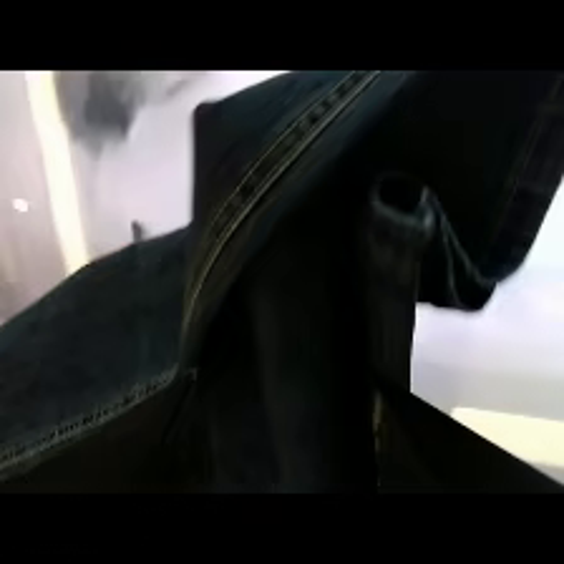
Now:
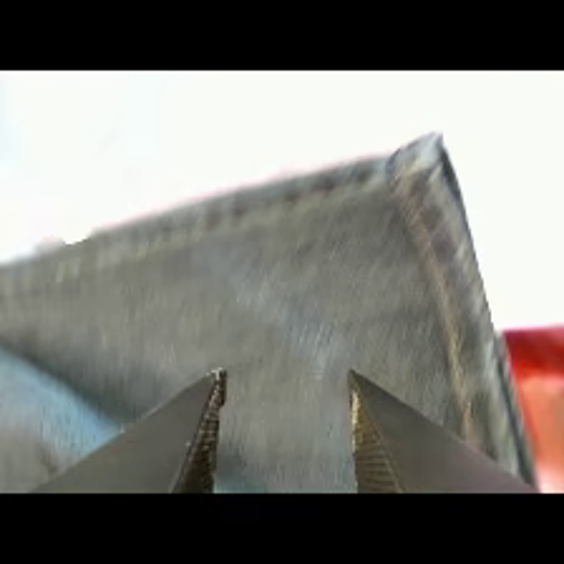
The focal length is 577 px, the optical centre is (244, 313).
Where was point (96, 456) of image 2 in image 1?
on the gripper
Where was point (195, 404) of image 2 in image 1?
on the gripper
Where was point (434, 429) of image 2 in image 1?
on the gripper
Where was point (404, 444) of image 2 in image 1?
on the gripper
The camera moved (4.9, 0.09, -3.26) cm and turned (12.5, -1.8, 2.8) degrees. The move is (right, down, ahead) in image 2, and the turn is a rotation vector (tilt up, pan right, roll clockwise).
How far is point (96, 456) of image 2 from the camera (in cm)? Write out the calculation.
In image 1: it moves with the camera, so can't triangulate
Depth by eye ≈ 11.7 cm
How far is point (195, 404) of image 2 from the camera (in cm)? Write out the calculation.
In image 1: it moves with the camera, so can't triangulate
Depth by eye ≈ 14.7 cm
